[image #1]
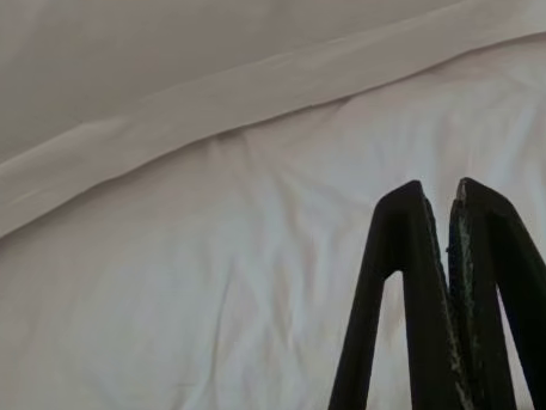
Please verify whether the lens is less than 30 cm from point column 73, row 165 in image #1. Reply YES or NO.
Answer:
NO.
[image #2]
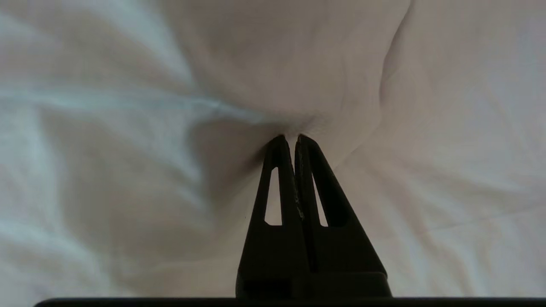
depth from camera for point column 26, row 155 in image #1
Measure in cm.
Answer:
About 51.8 cm.
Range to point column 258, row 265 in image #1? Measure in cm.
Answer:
About 49.7 cm.
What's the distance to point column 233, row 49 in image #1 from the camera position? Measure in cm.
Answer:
About 56.1 cm.
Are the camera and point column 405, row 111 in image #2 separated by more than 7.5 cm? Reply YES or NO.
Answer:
YES.
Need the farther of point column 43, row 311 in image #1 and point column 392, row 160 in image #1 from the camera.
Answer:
Point column 392, row 160 in image #1.
